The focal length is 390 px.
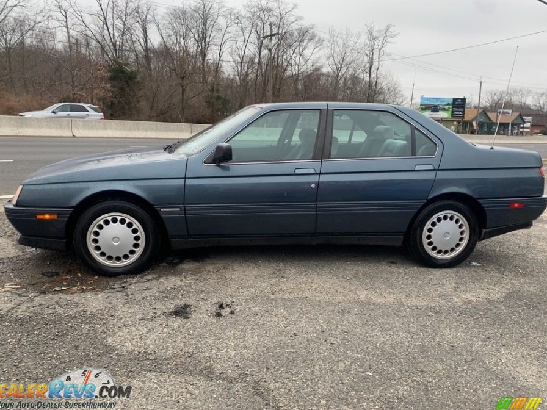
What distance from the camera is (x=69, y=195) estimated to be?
3.26 meters

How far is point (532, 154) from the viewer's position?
13.0 feet

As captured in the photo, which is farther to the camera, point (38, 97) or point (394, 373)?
point (38, 97)

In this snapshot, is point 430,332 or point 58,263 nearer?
point 430,332

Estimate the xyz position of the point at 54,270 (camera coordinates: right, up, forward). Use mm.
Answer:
(-1931, -579, 3422)

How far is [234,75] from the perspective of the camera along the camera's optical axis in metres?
41.3

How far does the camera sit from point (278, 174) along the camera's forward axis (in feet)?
11.6

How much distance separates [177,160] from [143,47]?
120 ft

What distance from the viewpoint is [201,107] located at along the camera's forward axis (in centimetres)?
3556

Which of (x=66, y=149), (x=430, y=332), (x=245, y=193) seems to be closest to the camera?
(x=430, y=332)

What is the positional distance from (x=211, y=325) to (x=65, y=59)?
34122 millimetres

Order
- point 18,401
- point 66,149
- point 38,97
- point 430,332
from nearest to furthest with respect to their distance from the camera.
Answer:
point 18,401 < point 430,332 < point 66,149 < point 38,97

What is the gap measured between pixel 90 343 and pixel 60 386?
0.38 metres

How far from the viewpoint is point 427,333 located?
270cm

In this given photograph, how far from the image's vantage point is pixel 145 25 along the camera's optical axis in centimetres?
3545

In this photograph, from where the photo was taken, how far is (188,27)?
119ft

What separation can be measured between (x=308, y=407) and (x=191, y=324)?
103 cm

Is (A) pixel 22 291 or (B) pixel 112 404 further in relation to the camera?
(A) pixel 22 291

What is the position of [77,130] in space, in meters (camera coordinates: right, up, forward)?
(-9.92, 3.78, 19.64)

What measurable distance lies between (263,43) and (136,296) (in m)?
40.0

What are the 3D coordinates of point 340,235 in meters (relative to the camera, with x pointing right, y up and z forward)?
(0.64, -0.29, 3.76)

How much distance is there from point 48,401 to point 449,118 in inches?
3189

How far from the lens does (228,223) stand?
11.6 ft
